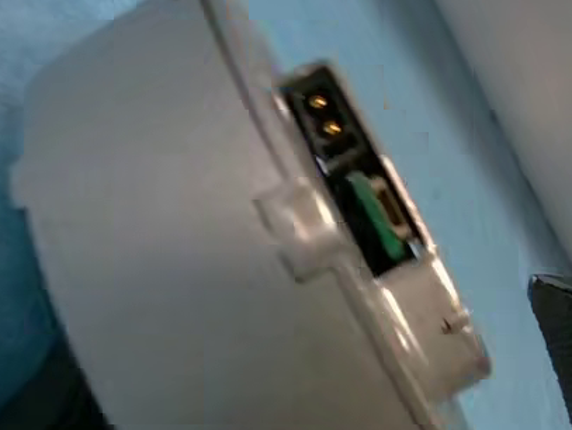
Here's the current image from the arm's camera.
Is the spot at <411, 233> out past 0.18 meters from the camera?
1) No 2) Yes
1) No
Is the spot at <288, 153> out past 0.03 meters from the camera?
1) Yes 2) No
1) Yes
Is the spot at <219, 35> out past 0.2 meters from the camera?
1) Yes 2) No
2) No
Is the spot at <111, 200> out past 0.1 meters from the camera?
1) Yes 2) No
2) No
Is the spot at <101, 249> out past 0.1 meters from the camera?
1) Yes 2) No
2) No
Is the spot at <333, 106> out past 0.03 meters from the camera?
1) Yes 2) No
1) Yes
